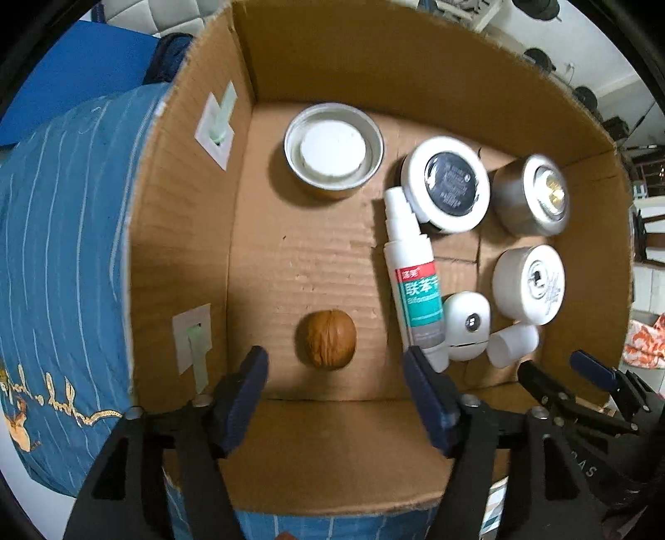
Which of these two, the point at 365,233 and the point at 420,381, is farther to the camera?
the point at 365,233

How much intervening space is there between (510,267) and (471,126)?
0.402 feet

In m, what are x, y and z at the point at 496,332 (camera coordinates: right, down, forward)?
(0.133, 0.041, 0.176)

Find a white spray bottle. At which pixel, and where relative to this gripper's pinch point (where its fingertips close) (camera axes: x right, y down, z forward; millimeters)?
[413, 273], offset (49, -40, 23)

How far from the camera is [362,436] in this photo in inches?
5.40

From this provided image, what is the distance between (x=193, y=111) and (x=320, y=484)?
18.3 centimetres

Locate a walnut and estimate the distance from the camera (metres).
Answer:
(326,339), 0.149 metres

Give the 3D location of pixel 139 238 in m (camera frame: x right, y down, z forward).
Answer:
(-0.068, -0.015, 0.070)

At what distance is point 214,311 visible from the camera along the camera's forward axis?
143 mm

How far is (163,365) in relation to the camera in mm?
86

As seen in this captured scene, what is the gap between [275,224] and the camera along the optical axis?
16.8 cm

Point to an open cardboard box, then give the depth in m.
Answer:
(187,232), 0.103 m

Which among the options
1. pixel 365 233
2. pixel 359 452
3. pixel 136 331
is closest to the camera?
pixel 136 331

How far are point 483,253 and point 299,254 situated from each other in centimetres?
15.1

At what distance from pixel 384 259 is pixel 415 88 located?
0.427 ft

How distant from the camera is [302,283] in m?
0.173

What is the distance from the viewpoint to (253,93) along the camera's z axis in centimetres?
14.5

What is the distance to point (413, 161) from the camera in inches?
5.84

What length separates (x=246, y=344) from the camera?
169 mm

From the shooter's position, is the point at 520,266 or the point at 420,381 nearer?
the point at 420,381
